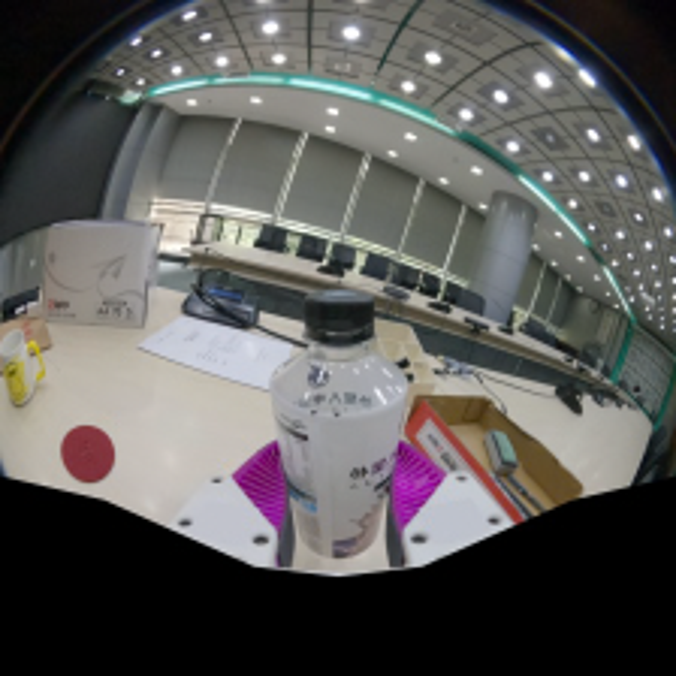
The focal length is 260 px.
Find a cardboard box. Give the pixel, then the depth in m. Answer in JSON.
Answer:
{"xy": [535, 460], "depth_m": 0.357}

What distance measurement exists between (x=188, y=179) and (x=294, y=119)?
2255 mm

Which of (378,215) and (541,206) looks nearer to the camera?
(541,206)

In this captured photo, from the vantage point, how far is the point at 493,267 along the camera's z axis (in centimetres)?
389.0

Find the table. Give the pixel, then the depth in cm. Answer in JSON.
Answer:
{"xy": [167, 408], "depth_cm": 29.8}

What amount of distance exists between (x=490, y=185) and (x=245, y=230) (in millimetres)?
4635

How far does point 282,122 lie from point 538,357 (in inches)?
210.42

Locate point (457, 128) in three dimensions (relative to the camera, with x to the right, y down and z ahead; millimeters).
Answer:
(1601, -2837, 2418)

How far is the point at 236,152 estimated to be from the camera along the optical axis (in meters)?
3.76

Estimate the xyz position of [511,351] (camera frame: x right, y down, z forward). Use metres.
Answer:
(1.616, 0.142, 2.096)

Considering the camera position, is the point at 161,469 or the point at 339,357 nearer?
the point at 339,357

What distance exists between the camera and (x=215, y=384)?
1.282 feet

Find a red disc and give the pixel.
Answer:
(89, 454)

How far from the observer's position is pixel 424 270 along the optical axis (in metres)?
5.79

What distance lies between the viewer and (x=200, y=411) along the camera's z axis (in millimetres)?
323

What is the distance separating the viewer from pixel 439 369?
2.454ft

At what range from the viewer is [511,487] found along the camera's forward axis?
1.073 ft

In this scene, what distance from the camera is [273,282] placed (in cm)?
172.2

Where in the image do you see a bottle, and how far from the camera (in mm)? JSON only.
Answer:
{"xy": [339, 424], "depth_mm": 85}

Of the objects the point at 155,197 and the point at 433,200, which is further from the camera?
the point at 433,200

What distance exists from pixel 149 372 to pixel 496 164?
4374 millimetres
